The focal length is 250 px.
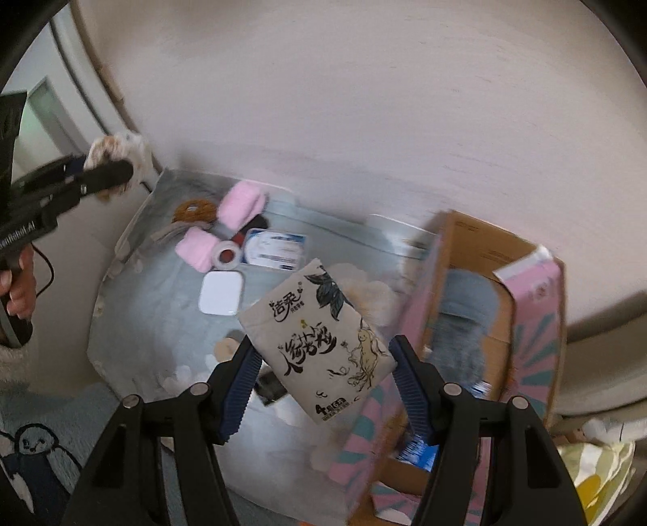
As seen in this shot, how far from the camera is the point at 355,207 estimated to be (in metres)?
0.30

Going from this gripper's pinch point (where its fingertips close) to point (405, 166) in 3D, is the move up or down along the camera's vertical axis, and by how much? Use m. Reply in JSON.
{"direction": "up", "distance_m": 0.138}

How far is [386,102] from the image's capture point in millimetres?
162

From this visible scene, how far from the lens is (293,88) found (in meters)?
0.18

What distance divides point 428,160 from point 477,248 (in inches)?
4.63

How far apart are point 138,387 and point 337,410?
1.063ft

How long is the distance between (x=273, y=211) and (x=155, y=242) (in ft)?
0.67

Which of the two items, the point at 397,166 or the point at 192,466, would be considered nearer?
the point at 192,466

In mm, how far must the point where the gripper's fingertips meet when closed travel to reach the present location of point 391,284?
157

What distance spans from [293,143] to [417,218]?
0.16 meters

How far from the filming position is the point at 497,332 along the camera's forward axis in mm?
237

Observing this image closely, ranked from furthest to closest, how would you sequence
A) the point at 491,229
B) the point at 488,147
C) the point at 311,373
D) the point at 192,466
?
the point at 491,229 → the point at 488,147 → the point at 311,373 → the point at 192,466

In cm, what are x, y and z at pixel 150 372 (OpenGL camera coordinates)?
(-23.5, -13.7, -25.9)

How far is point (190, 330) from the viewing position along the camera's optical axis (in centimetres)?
28.1

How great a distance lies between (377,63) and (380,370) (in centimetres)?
19.9

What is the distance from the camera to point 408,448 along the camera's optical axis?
0.644 ft

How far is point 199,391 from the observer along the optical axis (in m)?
0.07

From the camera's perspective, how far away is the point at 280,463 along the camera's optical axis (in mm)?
211

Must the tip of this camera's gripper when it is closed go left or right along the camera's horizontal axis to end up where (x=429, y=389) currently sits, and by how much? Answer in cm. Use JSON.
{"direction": "right", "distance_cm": 3.6}

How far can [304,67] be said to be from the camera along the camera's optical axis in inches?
6.06

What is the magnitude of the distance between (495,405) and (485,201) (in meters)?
0.20

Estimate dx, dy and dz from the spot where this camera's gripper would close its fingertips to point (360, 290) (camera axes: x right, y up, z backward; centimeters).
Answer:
(3.9, 1.7, -13.4)

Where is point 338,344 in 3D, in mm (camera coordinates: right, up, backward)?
(7, -29, -98)

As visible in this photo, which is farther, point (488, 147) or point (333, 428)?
point (333, 428)

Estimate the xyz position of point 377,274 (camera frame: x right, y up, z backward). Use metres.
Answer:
(0.060, -0.003, -0.269)

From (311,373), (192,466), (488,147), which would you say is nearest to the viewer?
(192,466)

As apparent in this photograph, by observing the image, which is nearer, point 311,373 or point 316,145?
point 311,373
